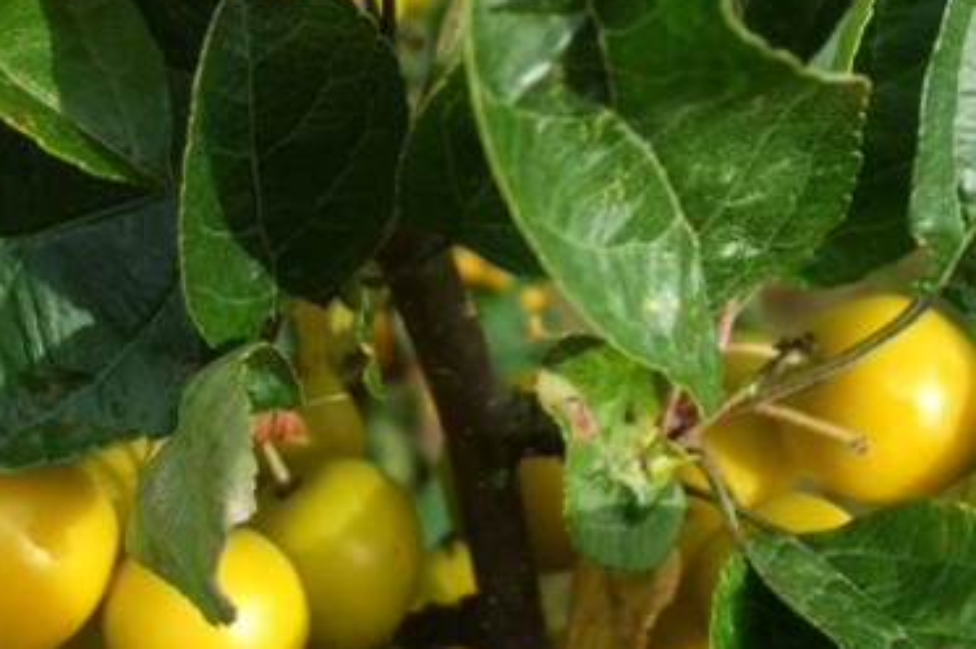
Less than 20 cm from the camera: is that where the light green young leaf near (208, 472) is? Return a boolean.
Answer: false
Give me the direct distance from the light green young leaf near (208, 472) to the point at (111, 268). Use cm. No need to be exact.
Answer: 5 cm
Distance of the point at (718, 92) from the lens? Use cm. No need to be exact.
Answer: 30 cm
What's the spatial distance between the point at (516, 422) and the point at (608, 278)? Use cm. No need to be exact.
Answer: 7 cm
What's the range from the camera to the point at (516, 422)? Use cm. No need to be exact.
Answer: 37 cm
